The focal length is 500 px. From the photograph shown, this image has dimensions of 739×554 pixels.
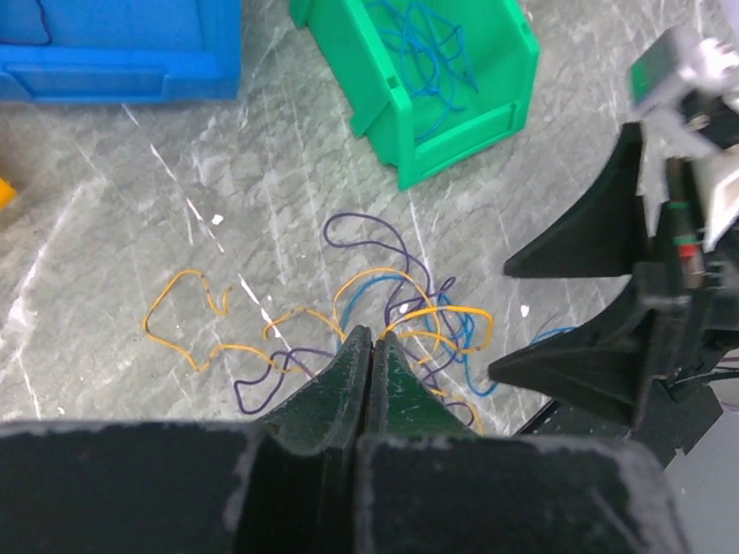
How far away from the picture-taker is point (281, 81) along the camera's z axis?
1.167ft

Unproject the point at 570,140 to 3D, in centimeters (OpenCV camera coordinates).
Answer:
(18.1, -12.3, 43.6)

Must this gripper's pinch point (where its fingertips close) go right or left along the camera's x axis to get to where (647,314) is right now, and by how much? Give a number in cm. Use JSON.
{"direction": "right", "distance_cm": 10.9}

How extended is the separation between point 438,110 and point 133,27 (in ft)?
0.712

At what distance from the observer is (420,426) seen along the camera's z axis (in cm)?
7.8

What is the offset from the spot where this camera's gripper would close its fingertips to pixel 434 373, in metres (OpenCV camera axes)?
(0.046, 0.053, 0.220)

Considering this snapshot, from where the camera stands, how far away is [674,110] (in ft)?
0.582

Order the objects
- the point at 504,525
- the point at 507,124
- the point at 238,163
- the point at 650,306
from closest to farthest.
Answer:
the point at 504,525 → the point at 650,306 → the point at 238,163 → the point at 507,124

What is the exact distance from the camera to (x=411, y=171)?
13.24 inches

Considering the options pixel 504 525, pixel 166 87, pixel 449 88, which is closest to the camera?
pixel 504 525

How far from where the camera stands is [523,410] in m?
0.390

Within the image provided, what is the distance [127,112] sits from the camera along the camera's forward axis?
0.321 m

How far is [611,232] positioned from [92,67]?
0.298 meters

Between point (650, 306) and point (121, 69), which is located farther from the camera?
point (121, 69)

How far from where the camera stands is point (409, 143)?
1.043 ft

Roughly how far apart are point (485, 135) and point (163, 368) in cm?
27.1

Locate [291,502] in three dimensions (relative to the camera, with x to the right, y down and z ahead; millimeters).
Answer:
(-7, 21, 47)

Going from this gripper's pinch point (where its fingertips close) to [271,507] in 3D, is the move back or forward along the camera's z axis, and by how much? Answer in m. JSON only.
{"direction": "back", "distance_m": 0.108}

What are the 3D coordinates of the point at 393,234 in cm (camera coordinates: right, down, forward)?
(1.8, -3.1, 37.0)

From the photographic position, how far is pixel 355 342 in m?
0.130

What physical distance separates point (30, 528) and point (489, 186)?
40.0cm

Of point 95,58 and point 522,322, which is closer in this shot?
point 95,58

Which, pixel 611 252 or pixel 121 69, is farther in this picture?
pixel 611 252

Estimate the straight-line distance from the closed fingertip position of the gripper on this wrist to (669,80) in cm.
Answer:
14.2

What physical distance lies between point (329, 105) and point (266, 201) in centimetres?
8.7

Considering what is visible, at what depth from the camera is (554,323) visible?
0.409 m

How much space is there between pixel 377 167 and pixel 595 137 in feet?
0.721
